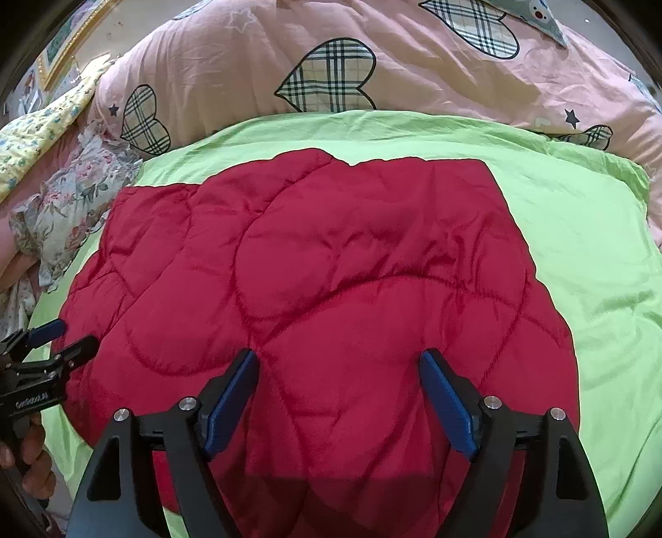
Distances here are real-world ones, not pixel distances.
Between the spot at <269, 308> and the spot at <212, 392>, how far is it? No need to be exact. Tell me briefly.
About 54 millimetres apart.
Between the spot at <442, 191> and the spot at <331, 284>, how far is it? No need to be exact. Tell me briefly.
About 100 millimetres apart.
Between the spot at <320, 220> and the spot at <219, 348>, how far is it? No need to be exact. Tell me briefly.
About 89 millimetres apart.
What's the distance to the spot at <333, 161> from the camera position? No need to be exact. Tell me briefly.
Roughly 187 millimetres.
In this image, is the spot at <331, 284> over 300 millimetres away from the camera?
no
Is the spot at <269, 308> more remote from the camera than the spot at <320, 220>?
no
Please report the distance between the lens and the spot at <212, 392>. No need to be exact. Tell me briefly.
Estimated at 77 millimetres.
